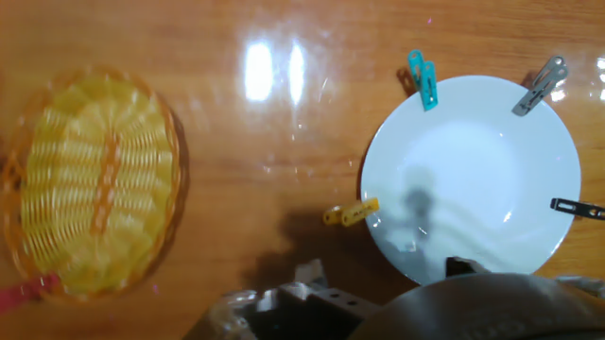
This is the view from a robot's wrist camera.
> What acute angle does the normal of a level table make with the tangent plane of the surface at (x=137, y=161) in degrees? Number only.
85
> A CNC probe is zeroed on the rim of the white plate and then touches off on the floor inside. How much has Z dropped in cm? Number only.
3.0
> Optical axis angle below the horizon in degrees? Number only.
86
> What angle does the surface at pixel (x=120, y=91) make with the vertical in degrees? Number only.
44
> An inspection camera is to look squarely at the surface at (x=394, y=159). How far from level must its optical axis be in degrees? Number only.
55
